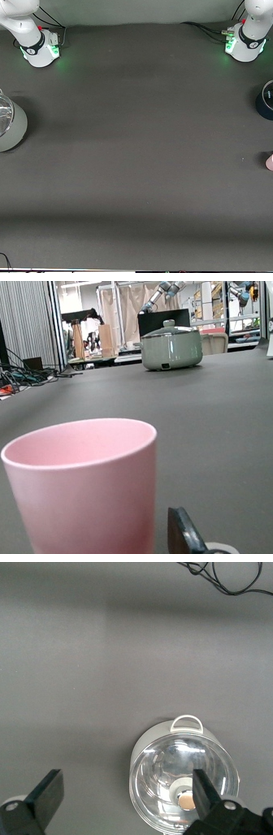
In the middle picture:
Input: How far must the arm move sideways so the gripper is aligned with the pink cup @ [84, 514]?
Output: Right: 0.5cm
Input: Estimate depth: the pink cup @ [84, 514].
Output: About 12.7cm
Input: In the image seen by the wrist camera, must the arm shift upward or downward to aim at the pink cup @ [84, 514]?
Output: Up
